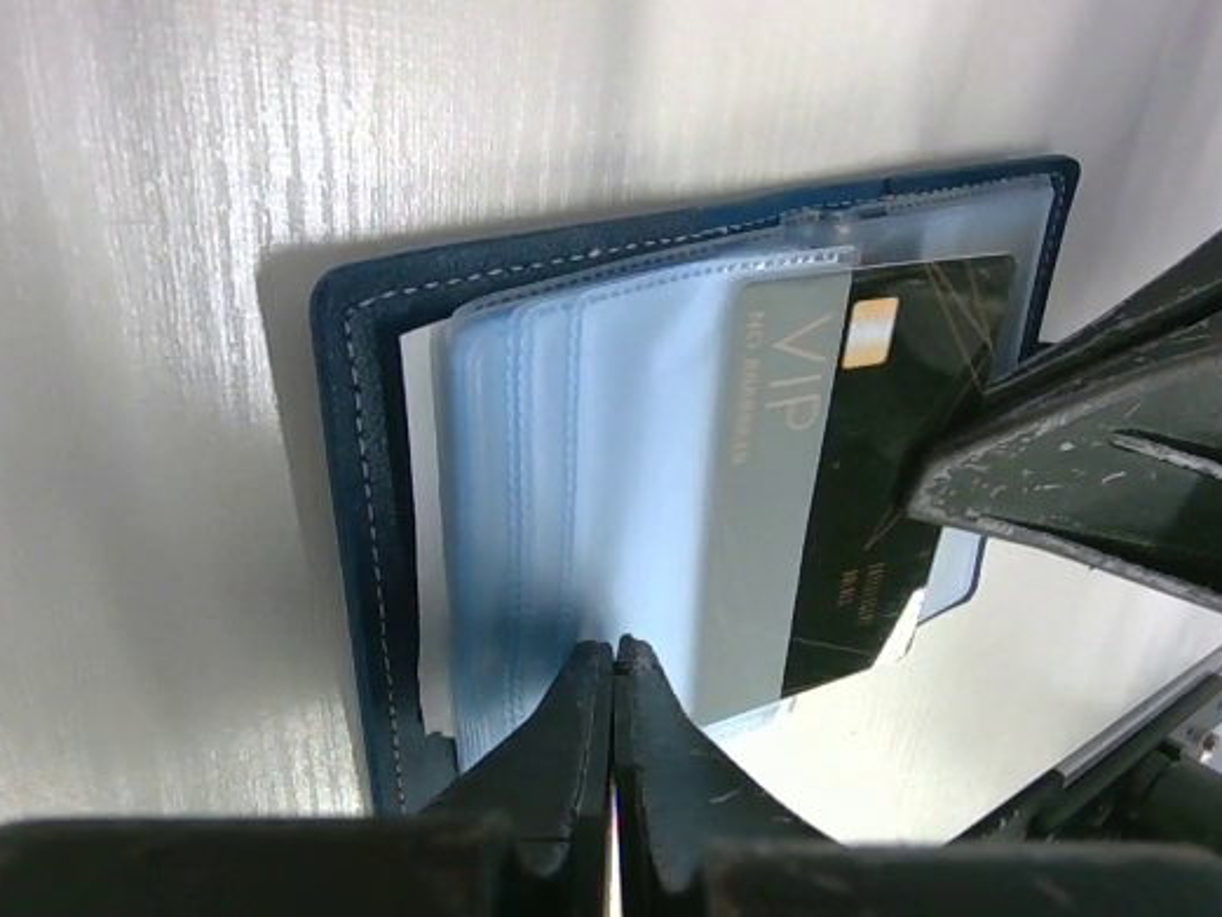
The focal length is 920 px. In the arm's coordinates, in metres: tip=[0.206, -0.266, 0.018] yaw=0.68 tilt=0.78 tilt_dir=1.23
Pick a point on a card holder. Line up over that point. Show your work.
Card holder: at (369, 303)
Going straight down, the gripper lands at: (579, 639)
Gap right in the picture ~ -0.033 m
Gap up in the picture ~ 0.063 m
Picture right, in the arm's axes = (cos(yaw), sin(yaw)) = (cos(0.68), sin(0.68)) = (0.778, 0.629)
Picture up, in the arm's axes = (-sin(yaw), cos(yaw)) = (-0.629, 0.778)
Move = gap right * picture right + gap up * picture up = -0.033 * (0.778, 0.629) + 0.063 * (-0.629, 0.778) = (-0.065, 0.028) m
Target = tip + move = (0.206, -0.266) + (-0.065, 0.028) = (0.141, -0.238) m
Length of the move = sqrt((-0.065)**2 + 0.028**2) = 0.071 m
Lined up before the move (within 0.02 m)? 0.071 >= 0.02, so no
